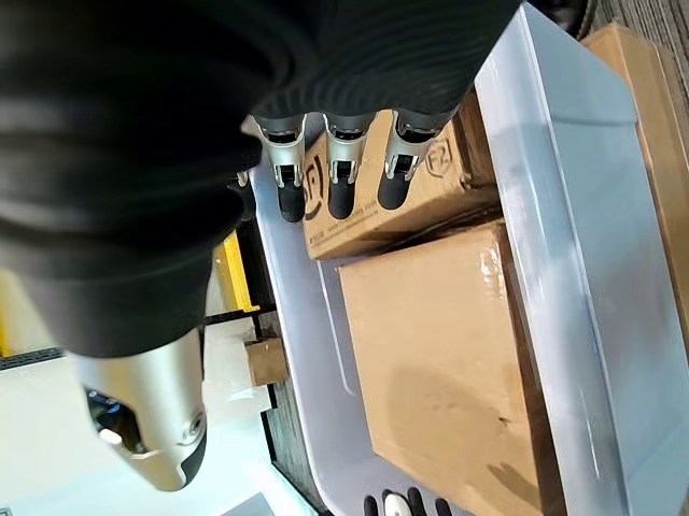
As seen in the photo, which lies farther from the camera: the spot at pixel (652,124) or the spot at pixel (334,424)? The spot at pixel (334,424).
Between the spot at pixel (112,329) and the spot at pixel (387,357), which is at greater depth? The spot at pixel (387,357).
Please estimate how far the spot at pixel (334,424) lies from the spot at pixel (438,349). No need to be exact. 26cm.
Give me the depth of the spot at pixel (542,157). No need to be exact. 17cm.
